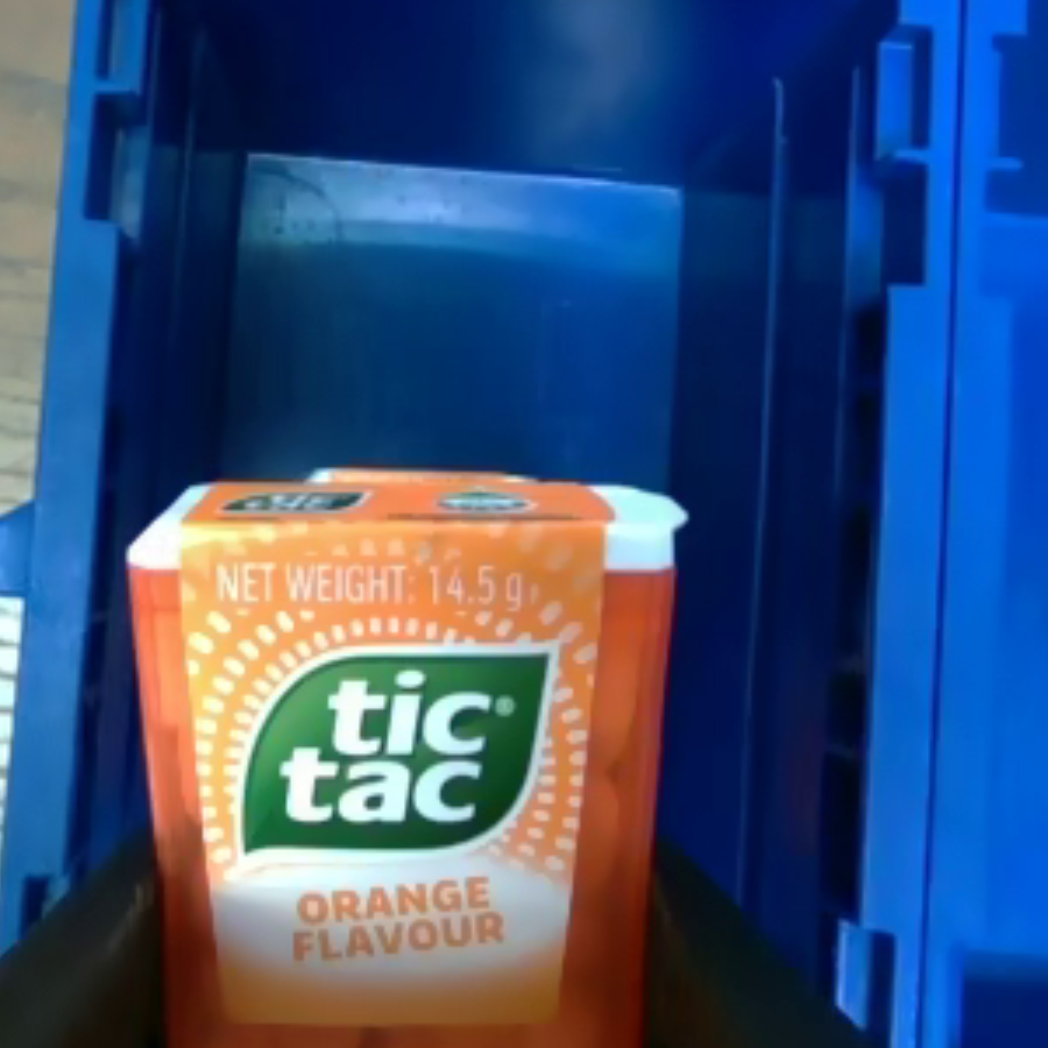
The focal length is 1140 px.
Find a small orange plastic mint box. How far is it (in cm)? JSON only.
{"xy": [399, 623], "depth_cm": 7.4}
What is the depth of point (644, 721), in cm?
7.6
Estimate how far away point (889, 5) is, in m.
0.129
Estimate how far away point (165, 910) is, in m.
0.080
